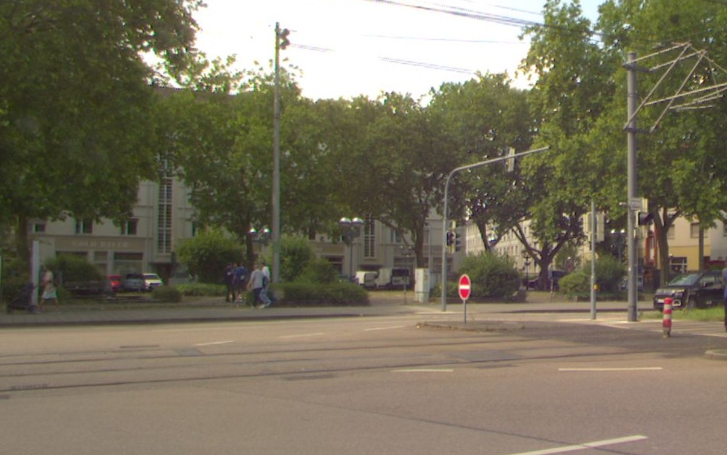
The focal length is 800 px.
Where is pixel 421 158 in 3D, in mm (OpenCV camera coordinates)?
(5104, -5767, 69752)

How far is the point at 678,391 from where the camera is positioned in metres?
9.13

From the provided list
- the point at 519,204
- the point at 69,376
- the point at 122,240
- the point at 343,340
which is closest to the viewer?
the point at 69,376

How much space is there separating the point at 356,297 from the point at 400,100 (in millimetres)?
36910

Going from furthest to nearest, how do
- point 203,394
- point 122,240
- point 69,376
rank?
1. point 122,240
2. point 69,376
3. point 203,394

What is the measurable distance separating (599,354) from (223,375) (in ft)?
20.2

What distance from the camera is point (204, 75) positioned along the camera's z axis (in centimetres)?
6799

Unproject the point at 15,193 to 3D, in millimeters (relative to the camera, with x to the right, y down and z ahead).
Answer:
(-15703, -1505, 41249)

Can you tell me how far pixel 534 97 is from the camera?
233 ft

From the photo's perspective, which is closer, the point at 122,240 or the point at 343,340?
the point at 343,340

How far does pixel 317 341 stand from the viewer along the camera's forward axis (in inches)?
659

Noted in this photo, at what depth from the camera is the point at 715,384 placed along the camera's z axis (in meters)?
9.61

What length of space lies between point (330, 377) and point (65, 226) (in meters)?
76.1

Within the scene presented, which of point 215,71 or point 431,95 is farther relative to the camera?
point 431,95

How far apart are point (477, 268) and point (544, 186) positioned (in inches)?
1219

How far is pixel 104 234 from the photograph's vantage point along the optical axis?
83187 mm

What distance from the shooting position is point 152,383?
10.5 meters

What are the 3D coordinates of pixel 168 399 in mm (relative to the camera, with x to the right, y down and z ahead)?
(-2060, 1797, 9307)

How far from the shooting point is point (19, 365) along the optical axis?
12518 millimetres

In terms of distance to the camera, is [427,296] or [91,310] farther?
[427,296]

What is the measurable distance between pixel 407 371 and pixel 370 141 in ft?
184

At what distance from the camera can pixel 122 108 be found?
30.8 meters

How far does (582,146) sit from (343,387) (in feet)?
133
